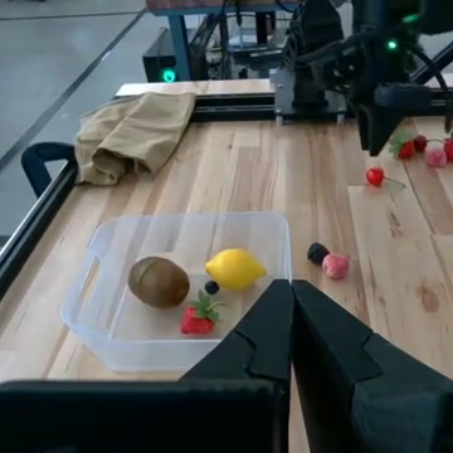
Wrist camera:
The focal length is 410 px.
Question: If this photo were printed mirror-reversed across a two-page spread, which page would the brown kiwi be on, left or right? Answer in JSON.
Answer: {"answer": "right"}

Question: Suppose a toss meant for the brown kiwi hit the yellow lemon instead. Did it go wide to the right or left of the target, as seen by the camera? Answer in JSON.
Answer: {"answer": "right"}

